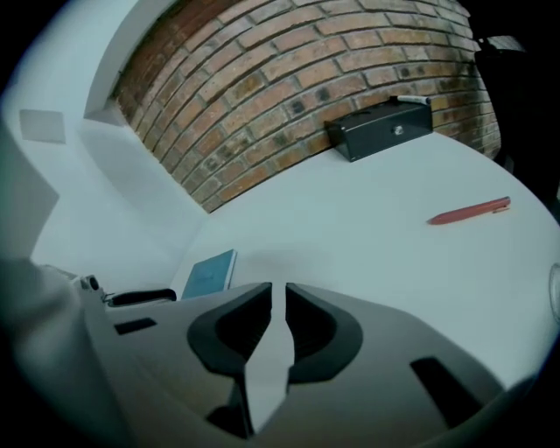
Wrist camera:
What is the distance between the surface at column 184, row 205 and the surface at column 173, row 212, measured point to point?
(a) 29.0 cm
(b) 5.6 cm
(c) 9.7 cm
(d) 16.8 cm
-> (b)
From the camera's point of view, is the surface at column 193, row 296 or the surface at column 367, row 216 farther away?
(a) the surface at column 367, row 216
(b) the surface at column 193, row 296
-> (b)
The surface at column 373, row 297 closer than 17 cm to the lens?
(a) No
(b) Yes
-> (b)
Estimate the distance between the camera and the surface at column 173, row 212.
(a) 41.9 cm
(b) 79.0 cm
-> (a)
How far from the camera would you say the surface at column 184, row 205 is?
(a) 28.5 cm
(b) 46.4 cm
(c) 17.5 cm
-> (b)
